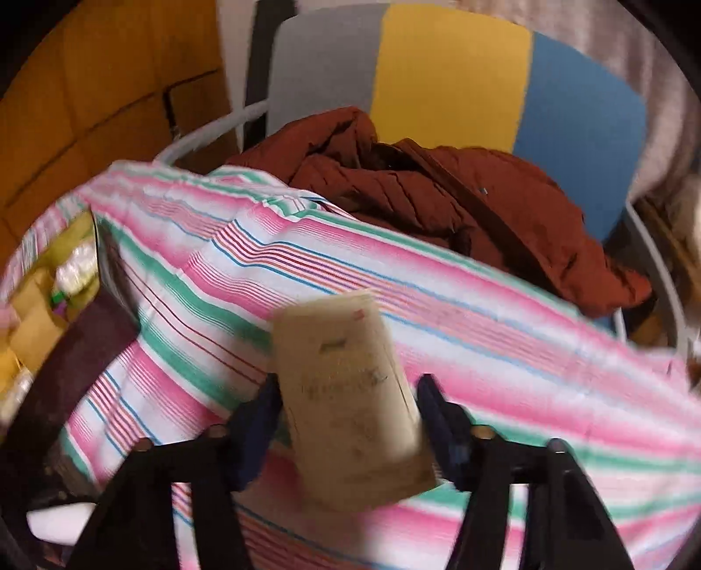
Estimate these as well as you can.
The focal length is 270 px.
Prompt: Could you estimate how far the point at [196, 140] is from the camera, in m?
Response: Close to 0.526 meters.

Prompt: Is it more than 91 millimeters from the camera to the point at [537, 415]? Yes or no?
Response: Yes

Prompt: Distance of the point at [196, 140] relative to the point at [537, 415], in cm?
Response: About 82.8 centimeters, straight-line.

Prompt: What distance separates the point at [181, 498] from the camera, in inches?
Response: I'd say 4.0 inches.

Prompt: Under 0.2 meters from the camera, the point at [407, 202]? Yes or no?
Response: No

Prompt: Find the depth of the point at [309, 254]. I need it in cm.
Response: It's about 21.0 centimeters away.

